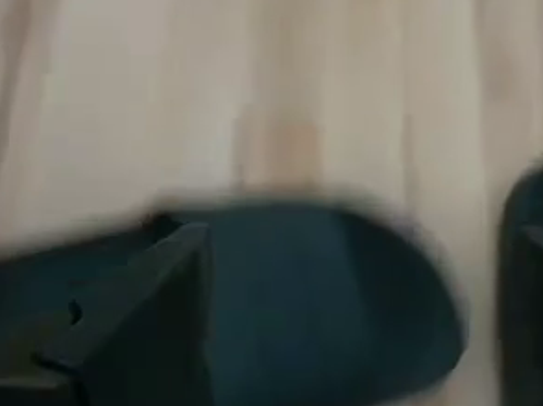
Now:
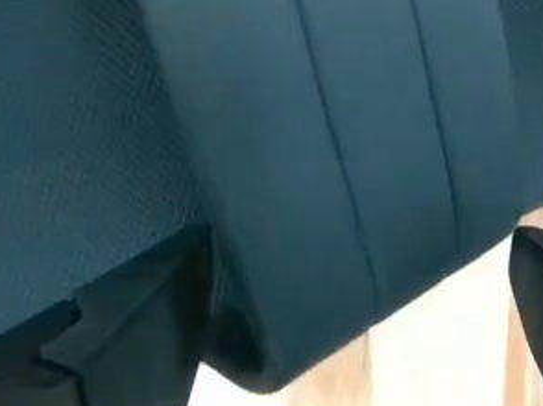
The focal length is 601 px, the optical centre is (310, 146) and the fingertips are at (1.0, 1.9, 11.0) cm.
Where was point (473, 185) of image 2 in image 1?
[334, 364]
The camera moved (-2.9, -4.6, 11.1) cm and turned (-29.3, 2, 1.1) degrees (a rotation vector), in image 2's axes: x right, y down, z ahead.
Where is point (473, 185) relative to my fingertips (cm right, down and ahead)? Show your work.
Match in image 1: (334, 364)
Lens distortion: small
Without the rotation = (334, 364) rotated by (29.3, -2, -1.1) degrees = (313, 47)
Disparity in x = 313 - 473 = -160 px
Pixels from centre = 313 - 310 = 3 px
Depth = (focal length * move right - pixels from centre * move ahead) / disparity = (601 * (-2.9) - 3 * 11.1) / (-160) = (-1742.9 - 33.3) / (-160) = -1776.2 / (-160) = 11.1 cm
Right of the camera = (x - centre x) * depth / focal length = (473 - 310) * 11.1 / 601 = 3.0 cm
Down from the camera = (y - centre y) * depth / focal length = (185 - 146) * 11.1 / 601 = 0.7 cm
Offset = (right, down, depth) - fingertips = (3.0, 0.7, 11.1) - (1.0, 1.9, 11.0) = (2.0, -1.2, 0.1) cm
Between the fingers? maybe
